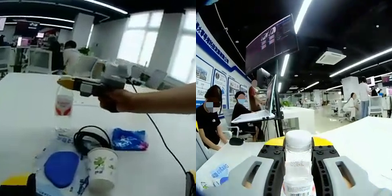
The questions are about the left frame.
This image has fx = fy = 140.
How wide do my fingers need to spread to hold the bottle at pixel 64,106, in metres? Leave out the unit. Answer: 0.052
